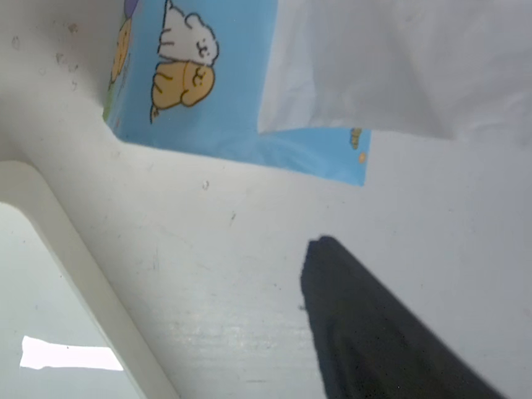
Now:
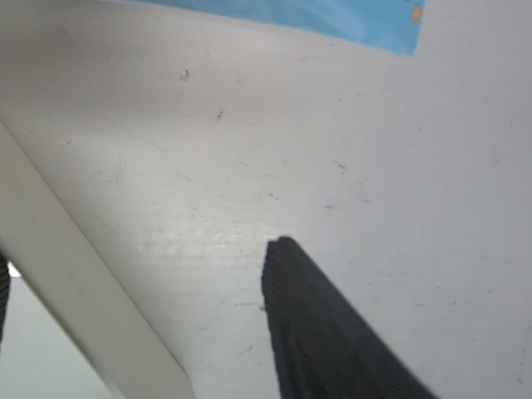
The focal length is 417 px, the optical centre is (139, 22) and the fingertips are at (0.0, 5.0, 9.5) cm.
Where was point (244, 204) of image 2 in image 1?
[253, 292]
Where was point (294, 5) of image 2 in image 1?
[279, 154]
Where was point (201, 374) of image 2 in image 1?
out of view
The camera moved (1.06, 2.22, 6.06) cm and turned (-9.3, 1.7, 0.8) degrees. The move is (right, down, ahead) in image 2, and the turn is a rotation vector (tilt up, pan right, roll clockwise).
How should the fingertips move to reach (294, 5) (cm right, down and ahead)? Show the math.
Same point in image 1: (279, 154)
Lens distortion: small, but non-square pixels can throw off triangulation
Estimated depth ≈ 9.4 cm
Right of the camera = (x − centre x) × depth / focal length = (294 − 139) × 9.4 / 417 = 3.5 cm
Down from the camera = (y − centre y) × depth / focal length = (5 − 22) × 9.4 / 417 = -0.4 cm
From the fingertips = (right, down, depth) − fingertips = (3.5, -0.4, 9.4) − (0.0, 5.0, 9.5) = (3.5, -5.4, -0.1) cm
Between the fingers? no
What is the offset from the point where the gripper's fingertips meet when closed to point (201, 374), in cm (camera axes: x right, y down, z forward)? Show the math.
Same point in image 1: out of view, so can't triangulate
Estimated depth ≈ 16.5 cm
Right of the camera ≈ 2.5 cm
Down from the camera ≈ 13.1 cm
From the fingertips = (right, down, depth) − fingertips = (2.5, 13.1, 16.5) − (0.0, 5.0, 9.5) = (2.5, 8.1, 7.0) cm
Between the fingers? no
